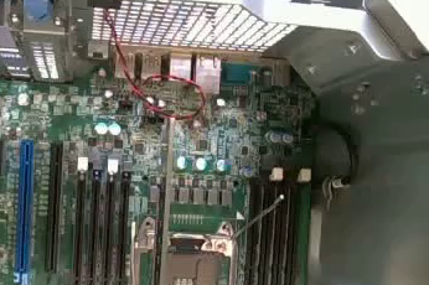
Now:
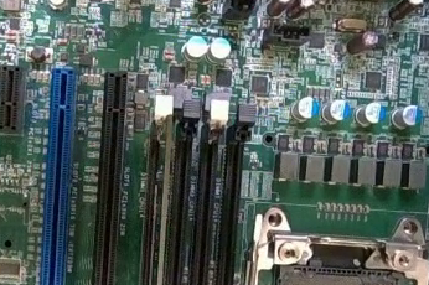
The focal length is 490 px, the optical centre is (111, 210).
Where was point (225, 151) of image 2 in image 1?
[119, 186]
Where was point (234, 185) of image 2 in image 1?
[125, 206]
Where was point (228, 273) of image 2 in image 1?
[123, 255]
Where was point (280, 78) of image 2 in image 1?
[151, 144]
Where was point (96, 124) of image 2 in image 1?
[46, 171]
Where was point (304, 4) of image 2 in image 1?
[161, 105]
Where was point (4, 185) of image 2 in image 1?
out of view
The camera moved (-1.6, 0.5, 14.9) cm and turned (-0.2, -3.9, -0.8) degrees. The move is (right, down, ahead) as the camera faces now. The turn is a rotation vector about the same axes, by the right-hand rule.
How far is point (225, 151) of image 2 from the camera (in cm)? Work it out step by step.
In image 1: (119, 186)
Lens distortion: small
Without the rotation = (119, 186) rotated by (0.2, 3.9, 0.8) degrees = (153, 185)
Shift in x = 153 − 225 = -72 px
Pixels from centre = 153 − 111 = 42 px
Depth = (focal length × move right − pixels from centre × move ahead) / shift = (490 × (-1.6) − 42 × 14.9) / (-72) = (-784 − 625.8) / (-72) = -1409.8 / (-72) = 19.6 cm
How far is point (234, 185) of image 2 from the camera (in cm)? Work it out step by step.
In image 1: (125, 206)
Lens distortion: small
Without the rotation = (125, 206) rotated by (0.2, 3.9, 0.8) degrees = (159, 205)
Shift in x = 159 − 234 = -75 px
Pixels from centre = 159 − 111 = 48 px
Depth = (focal length × move right − pixels from centre × move ahead) / shift = (490 × (-1.6) − 48 × 14.9) / (-75) = (-784 − 715.2) / (-75) = -1499.2 / (-75) = 20.0 cm
